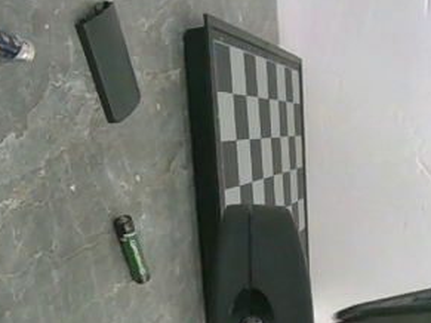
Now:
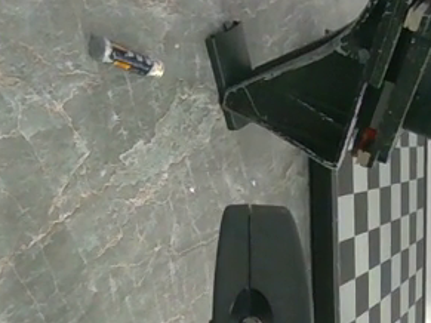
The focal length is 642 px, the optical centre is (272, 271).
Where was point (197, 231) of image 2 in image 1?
[81, 234]
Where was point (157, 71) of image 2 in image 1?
[27, 54]
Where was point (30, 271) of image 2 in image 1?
out of view
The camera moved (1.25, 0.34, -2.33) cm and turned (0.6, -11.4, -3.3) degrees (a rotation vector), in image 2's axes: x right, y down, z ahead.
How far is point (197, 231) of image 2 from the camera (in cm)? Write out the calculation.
In image 1: (81, 234)
Lens distortion: small
With the camera's turn undone = (81, 234) rotated by (-0.6, 11.4, 3.3) degrees = (216, 235)
Shift in x = 216 - 197 = 19 px
Pixels from centre = 216 - 272 = -56 px
Depth = (focal length * move right - pixels from centre * move ahead) / shift = (642 * 1.25 - (-56) * (-2.33)) / 19 = (802.5 - 130.48) / 19 = 672.02 / 19 = 35.4 cm
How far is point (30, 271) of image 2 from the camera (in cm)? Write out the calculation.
In image 1: out of view, so can't triangulate
Depth ≈ 25.6 cm
